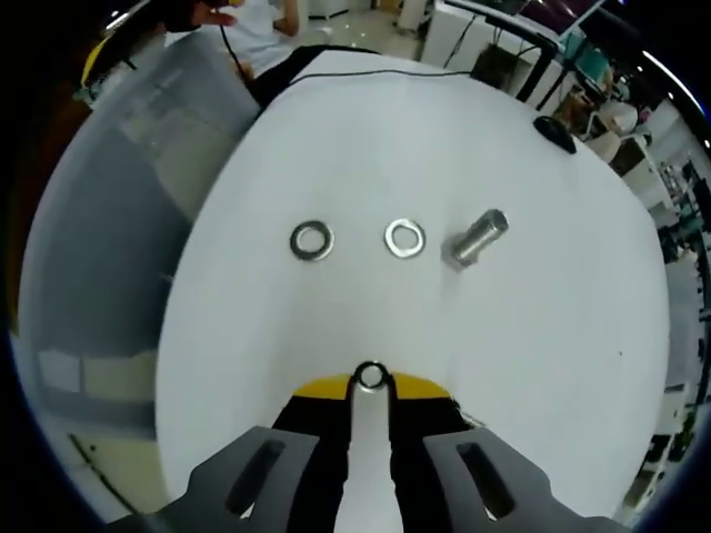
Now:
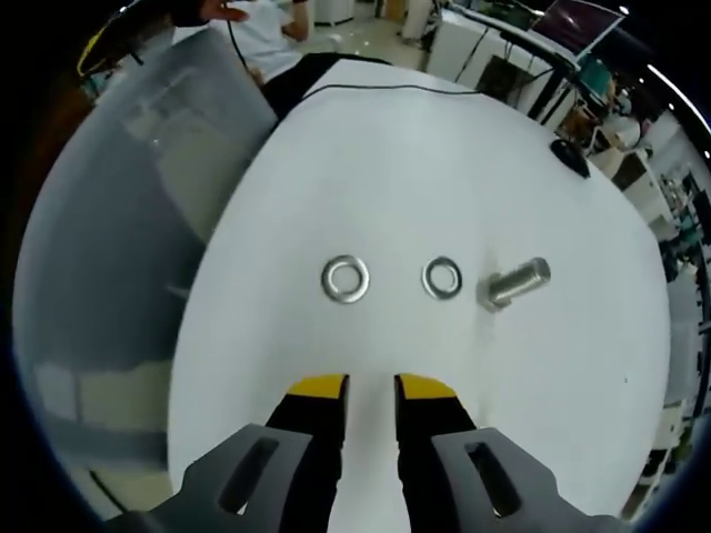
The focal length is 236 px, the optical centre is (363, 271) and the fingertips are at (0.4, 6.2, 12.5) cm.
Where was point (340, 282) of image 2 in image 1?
[307, 243]
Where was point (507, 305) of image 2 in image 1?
[472, 263]
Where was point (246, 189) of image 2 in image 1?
[228, 173]
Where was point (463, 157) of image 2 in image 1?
[436, 132]
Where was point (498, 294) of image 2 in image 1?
[462, 252]
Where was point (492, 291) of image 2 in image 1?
[456, 249]
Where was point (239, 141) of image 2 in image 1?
[226, 132]
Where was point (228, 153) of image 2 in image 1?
[214, 143]
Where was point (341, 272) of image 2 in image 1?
[309, 235]
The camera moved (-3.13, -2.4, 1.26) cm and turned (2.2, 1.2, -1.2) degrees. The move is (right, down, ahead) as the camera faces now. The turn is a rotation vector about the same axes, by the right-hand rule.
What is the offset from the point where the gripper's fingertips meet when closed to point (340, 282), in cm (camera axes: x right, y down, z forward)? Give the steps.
In image 1: (307, 243)
Lens distortion: small
Without the rotation = (307, 243) rotated by (-2.2, -1.2, 1.2) degrees = (302, 251)
Parallax in x = 302 - 340 = -38 px
Pixels from centre = 302 - 363 = -61 px
Depth = (focal length * move right - pixels from centre * move ahead) / parallax = (236 * (-3.13) - (-61) * 1.26) / (-38) = (-738.68 - (-76.86)) / (-38) = -661.82 / (-38) = 17.4 cm
Right of the camera = (x - centre x) * depth / focal length = (340 - 363) * 17.4 / 236 = -1.7 cm
Down from the camera = (y - centre y) * depth / focal length = (282 - 271) * 17.4 / 236 = 0.8 cm
Offset = (right, down, depth) - fingertips = (-1.7, 0.8, 17.4) - (0.4, 6.2, 12.5) = (-2.1, -5.4, 4.9) cm
If I closed now, would that point be between the fingertips? no
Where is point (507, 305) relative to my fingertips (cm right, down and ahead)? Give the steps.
In image 1: (472, 263)
Lens distortion: too large to triangulate
Depth: about 16.7 cm
Right of the camera: about 11.8 cm
Down from the camera: about 2.8 cm
Offset = (right, down, depth) - fingertips = (11.8, 2.8, 16.7) - (0.4, 6.2, 12.5) = (11.4, -3.4, 4.2) cm
If I closed now, would that point be between the fingertips? no
